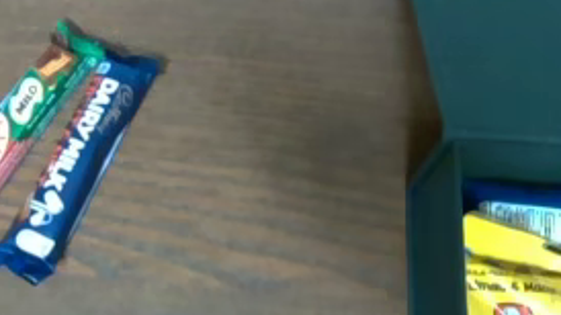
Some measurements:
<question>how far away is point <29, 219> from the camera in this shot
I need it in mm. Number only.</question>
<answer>349</answer>
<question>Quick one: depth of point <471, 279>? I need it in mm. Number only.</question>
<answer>330</answer>
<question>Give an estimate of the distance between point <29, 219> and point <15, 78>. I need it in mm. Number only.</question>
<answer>102</answer>
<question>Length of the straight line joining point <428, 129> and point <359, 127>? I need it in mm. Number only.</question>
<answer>40</answer>
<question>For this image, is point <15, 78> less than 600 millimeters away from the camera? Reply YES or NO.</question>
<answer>YES</answer>
